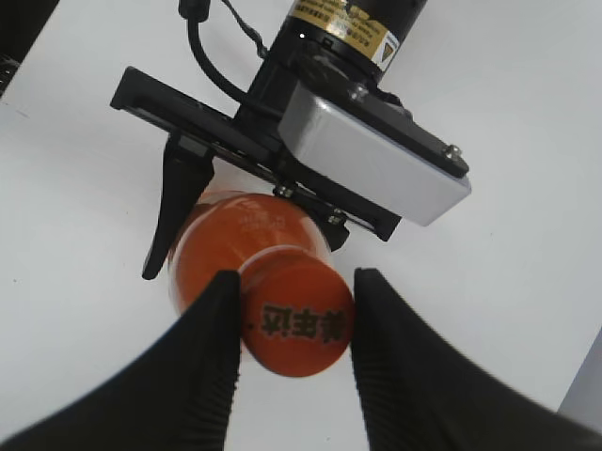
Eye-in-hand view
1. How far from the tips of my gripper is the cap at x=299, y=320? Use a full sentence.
The cap at x=299, y=320 is located 1.2 cm from the end effector's fingertips.
